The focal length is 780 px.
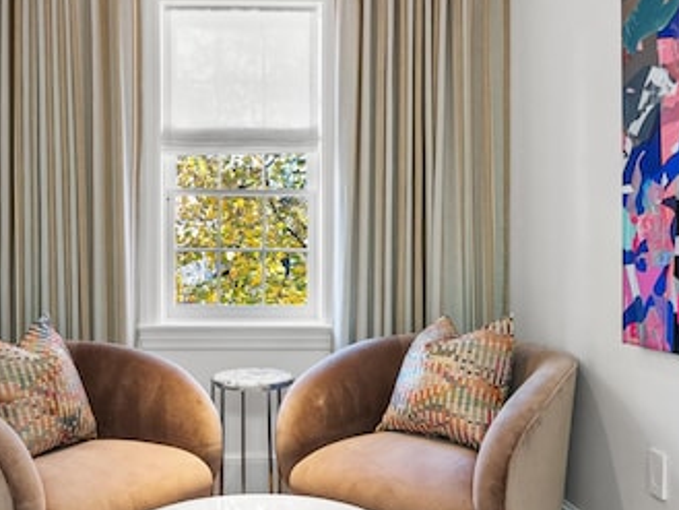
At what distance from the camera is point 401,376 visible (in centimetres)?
295

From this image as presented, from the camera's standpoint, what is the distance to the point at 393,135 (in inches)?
136

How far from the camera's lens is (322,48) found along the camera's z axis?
3528 millimetres

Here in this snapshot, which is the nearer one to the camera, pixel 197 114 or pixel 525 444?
pixel 525 444

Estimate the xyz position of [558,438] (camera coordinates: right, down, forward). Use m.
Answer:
(0.66, 0.56, 2.47)

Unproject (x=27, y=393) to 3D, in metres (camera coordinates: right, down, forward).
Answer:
(-1.03, 0.46, 2.49)

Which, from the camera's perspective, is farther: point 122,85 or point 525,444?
point 122,85

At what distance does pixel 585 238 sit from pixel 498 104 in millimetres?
980

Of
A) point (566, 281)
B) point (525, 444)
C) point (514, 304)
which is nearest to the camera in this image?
point (525, 444)

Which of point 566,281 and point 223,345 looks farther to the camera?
point 223,345

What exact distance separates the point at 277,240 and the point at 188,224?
42 cm

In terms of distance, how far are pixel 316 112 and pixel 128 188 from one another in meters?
0.93

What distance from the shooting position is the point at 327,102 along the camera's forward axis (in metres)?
3.53

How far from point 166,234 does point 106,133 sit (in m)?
0.53

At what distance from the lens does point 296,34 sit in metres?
3.59

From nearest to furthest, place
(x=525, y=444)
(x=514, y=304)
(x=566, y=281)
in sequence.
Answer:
1. (x=525, y=444)
2. (x=566, y=281)
3. (x=514, y=304)

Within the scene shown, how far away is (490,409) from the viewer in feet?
8.91

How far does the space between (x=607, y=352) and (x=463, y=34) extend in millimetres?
1574

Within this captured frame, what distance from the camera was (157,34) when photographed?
343 cm

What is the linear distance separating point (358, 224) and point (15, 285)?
151 centimetres

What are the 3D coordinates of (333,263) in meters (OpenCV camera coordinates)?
(-0.03, 0.04, 3.56)

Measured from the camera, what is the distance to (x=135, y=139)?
11.0 feet

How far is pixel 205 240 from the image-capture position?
3.58m
